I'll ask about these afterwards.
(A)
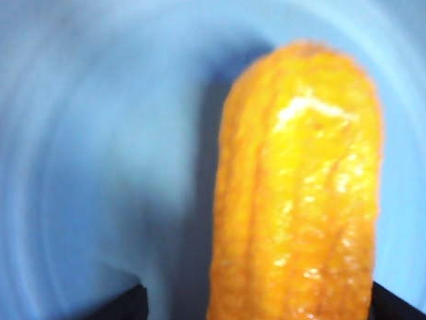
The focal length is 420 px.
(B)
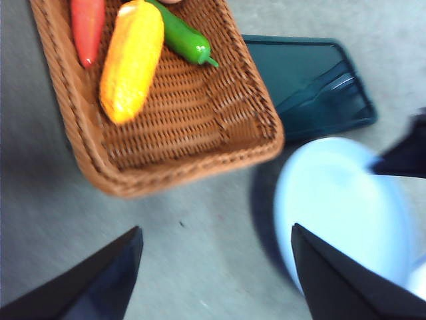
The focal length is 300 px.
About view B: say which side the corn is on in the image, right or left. Left.
